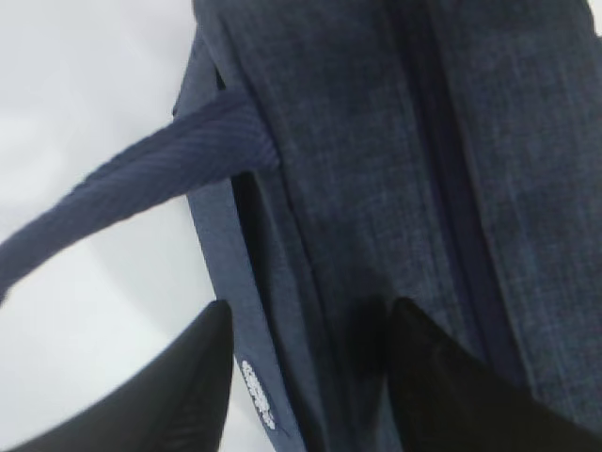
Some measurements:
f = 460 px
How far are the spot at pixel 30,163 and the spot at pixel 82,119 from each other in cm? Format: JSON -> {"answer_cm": 3.8}
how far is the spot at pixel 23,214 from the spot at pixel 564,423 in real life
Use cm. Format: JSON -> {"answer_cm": 27.9}
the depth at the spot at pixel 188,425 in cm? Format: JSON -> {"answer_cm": 8.1}
